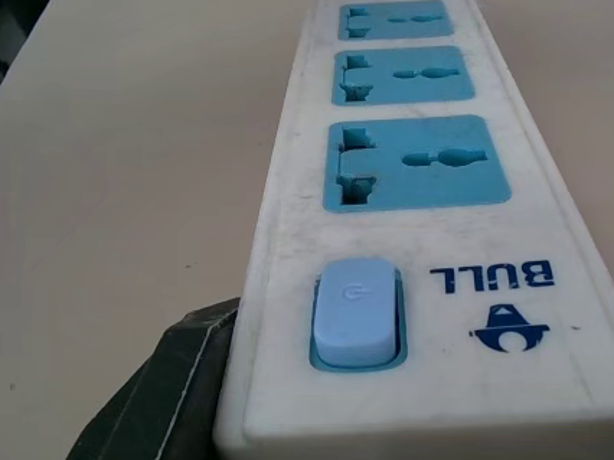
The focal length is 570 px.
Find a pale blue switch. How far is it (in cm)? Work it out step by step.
Pixel: (353, 329)
Edge pixels: (314, 312), (395, 312)
Apparent span = 395 − 314 = 81 px
True span ≈ 1.1 cm
Depth = focal length × true span / apparent span = 570 × 1.1 / 81 = 7.7 cm
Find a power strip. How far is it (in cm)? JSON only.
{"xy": [440, 368], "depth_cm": 7.2}
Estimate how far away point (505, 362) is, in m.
0.072
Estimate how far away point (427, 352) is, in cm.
7.4
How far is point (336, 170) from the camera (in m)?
0.108
